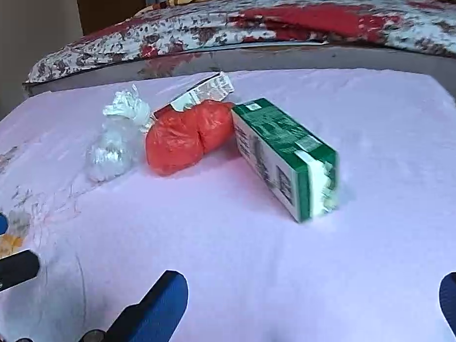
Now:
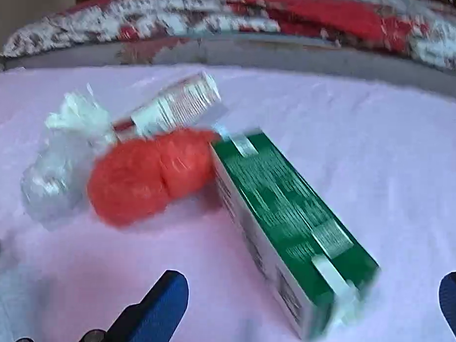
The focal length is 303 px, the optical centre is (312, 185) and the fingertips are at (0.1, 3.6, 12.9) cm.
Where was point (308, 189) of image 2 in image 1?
[294, 122]
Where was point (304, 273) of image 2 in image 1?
[290, 158]
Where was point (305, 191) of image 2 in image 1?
[292, 123]
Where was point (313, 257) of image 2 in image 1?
[295, 151]
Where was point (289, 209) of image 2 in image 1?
[282, 132]
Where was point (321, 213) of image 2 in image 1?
[302, 132]
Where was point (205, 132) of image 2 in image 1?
[226, 103]
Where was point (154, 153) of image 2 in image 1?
[192, 116]
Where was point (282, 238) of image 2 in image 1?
[278, 145]
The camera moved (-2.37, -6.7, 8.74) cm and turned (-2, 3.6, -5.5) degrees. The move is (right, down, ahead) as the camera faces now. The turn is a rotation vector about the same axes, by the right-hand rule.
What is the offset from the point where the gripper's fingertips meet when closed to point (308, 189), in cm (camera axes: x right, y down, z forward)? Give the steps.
Match in image 1: (294, 122)
Lens distortion: small
With the camera's turn undone = (294, 122) rotated by (2, -3.6, 5.5) degrees = (281, 108)
Disparity in y = 108 - 189 = -81 px
Pixels from centre = 108 - 185 = -77 px
Depth = (focal length * move down - pixels from centre * move ahead) / disparity = (303 * (-6.7) - (-77) * 8.74) / (-81) = (-2030.1 - (-672.98)) / (-81) = -1357.12 / (-81) = 16.8 cm
Right of the camera = (x - centre x) * depth / focal length = (308 - 312) * 16.8 / 303 = -0.2 cm
Down from the camera = (y - centre y) * depth / focal length = (189 - 185) * 16.8 / 303 = 0.2 cm
From the fingertips = (right, down, depth) - fingertips = (-0.2, 0.2, 16.8) - (0.1, 3.6, 12.9) = (-0.3, -3.4, 3.9) cm
Between the fingers? no
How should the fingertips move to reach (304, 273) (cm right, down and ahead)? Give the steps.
Match in image 1: (290, 158)
Lens distortion: small
With the camera's turn undone = (290, 158) rotated by (2, -3.6, 5.5) degrees = (274, 144)
Disparity in y = 144 - 273 = -129 px
Pixels from centre = 144 - 185 = -41 px
Depth = (focal length * move down - pixels from centre * move ahead) / disparity = (303 * (-6.7) - (-41) * 8.74) / (-129) = (-2030.1 - (-358.34)) / (-129) = -1671.76 / (-129) = 13.0 cm
Right of the camera ~ -0.3 cm
Down from the camera ~ 3.9 cm
From the fingertips = (right, down, depth) - fingertips = (-0.3, 3.9, 13.0) - (0.1, 3.6, 12.9) = (-0.4, 0.3, 0.1) cm
Between the fingers? yes
